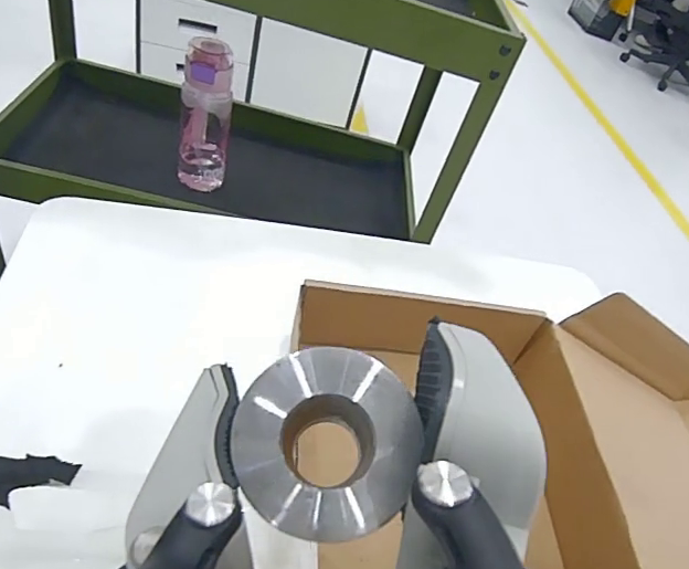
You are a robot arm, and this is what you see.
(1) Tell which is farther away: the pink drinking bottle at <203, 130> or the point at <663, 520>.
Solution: pink drinking bottle at <203, 130>
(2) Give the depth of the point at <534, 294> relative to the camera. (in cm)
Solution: 57.6
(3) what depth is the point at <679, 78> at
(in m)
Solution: 3.869
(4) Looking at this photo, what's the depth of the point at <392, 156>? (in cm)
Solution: 106.9
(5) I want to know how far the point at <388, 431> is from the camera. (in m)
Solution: 0.110
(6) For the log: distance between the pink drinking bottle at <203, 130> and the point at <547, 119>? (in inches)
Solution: 86.0
